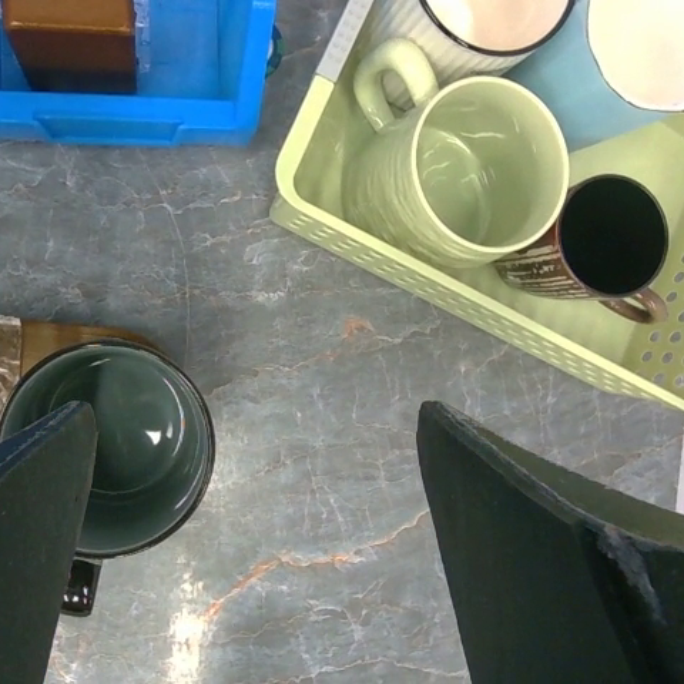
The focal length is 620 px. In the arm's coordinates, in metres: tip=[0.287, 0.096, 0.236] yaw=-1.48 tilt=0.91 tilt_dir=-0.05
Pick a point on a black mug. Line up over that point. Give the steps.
Black mug: pixel (111, 374)
Spot straight below the gripper: (190, 376)
Gap right in the image ≈ -0.044 m
Gap up in the image ≈ 0.003 m
Image right, in the arm's axes = (cos(yaw), sin(yaw)) = (cos(-1.48), sin(-1.48)) = (0.091, -0.996)
Image up, in the arm's axes = (-sin(yaw), cos(yaw)) = (0.996, 0.091)
Move = gap right × image right + gap up × image up = -0.044 × (0.091, -0.996) + 0.003 × (0.996, 0.091) = (-0.001, 0.044) m
New position = tip + move = (0.287, 0.096) + (-0.001, 0.044) = (0.286, 0.140) m
Distance to move = √((-0.001)² + 0.044²) = 0.044 m
Lined up already (within 0.02 m)? 0.044 ≥ 0.02, so no
